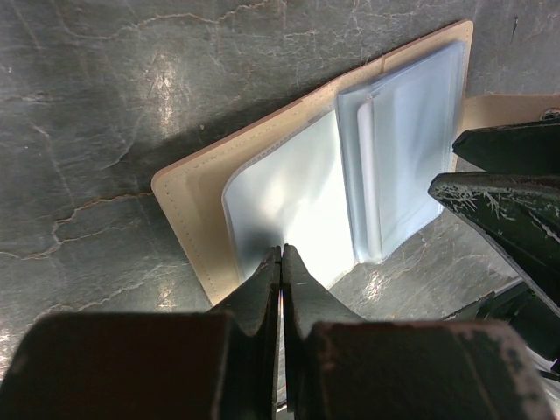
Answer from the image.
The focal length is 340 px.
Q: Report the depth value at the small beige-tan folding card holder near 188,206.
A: It's about 108 millimetres away.
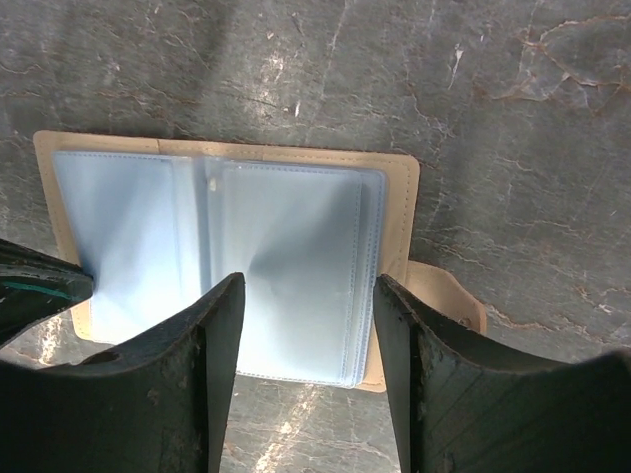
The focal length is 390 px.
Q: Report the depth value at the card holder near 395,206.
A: It's about 150 millimetres away.
